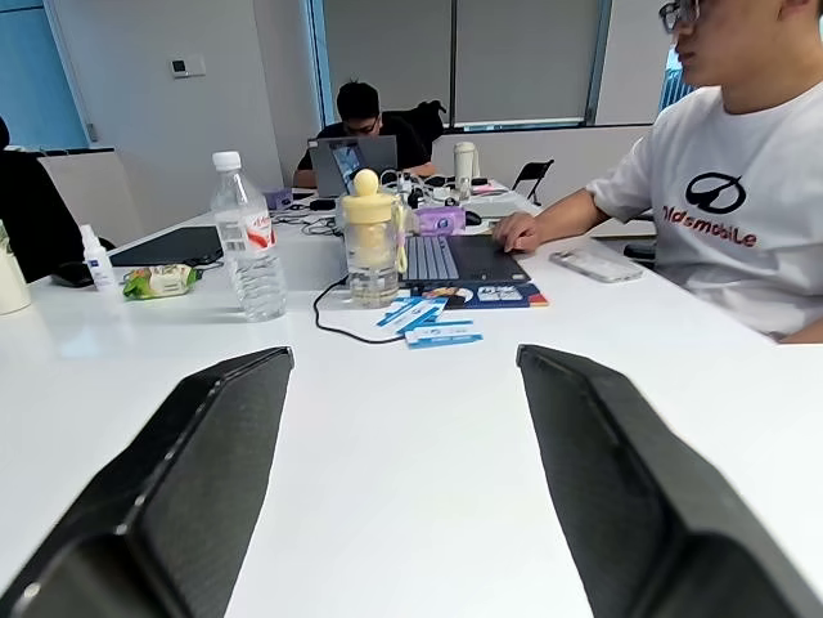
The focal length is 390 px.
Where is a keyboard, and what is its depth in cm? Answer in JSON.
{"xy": [430, 254], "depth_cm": 85.9}
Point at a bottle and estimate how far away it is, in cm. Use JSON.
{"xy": [238, 205], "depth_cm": 52.4}
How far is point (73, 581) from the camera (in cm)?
4.6
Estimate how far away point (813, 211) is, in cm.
54.9
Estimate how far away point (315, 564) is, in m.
0.251
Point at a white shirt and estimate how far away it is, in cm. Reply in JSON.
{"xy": [729, 183], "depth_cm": 64.2}
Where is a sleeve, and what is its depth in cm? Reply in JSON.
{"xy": [621, 193], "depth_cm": 89.9}
